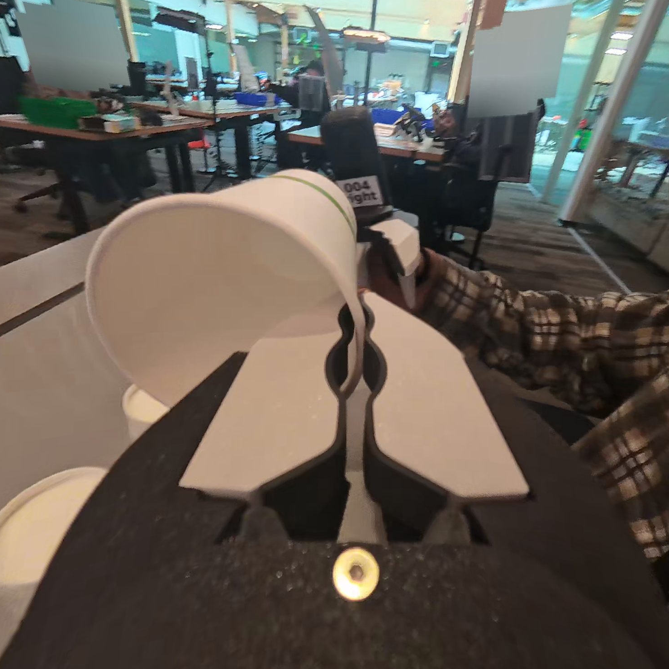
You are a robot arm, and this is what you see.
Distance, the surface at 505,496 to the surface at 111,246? roughly 12.6 cm
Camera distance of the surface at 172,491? roughly 6.6 cm
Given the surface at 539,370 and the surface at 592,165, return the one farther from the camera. the surface at 592,165
